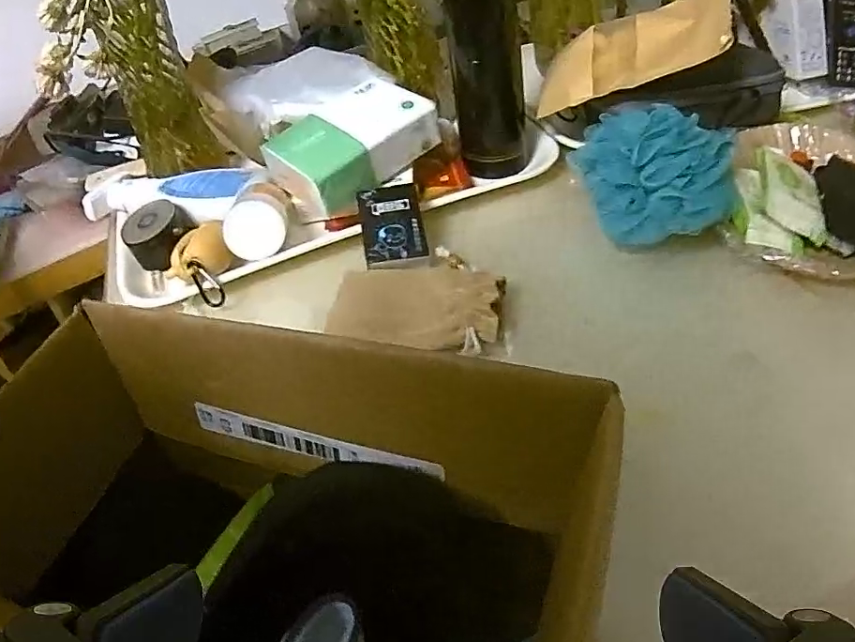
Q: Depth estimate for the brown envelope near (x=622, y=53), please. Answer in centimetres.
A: 55.2cm
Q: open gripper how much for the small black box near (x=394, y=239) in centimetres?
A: 4.7cm
